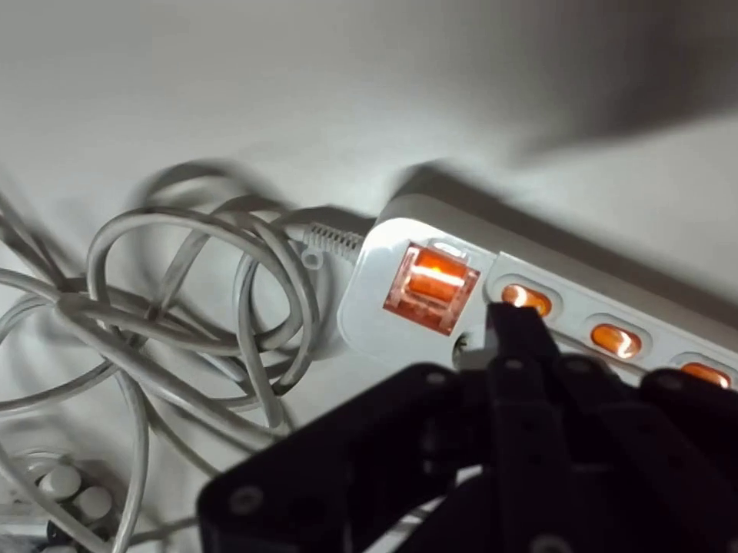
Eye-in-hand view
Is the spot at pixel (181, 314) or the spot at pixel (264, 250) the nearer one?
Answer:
spot at pixel (264, 250)
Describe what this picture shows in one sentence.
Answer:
A white power strip with glowing orange switches lies on a pale surface beside a tangle of grey-white cable, with a dark gripper reaching in from the bottom right.
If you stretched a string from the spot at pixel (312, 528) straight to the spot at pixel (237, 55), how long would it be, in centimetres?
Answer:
22.4
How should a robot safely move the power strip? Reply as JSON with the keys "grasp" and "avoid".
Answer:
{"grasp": "hold the white plastic housing by its sides", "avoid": "pressing the switches or pulling on the cable"}
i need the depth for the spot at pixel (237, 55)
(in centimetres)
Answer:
25.8
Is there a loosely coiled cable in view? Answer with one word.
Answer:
Yes
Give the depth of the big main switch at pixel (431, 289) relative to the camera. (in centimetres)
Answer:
24.0
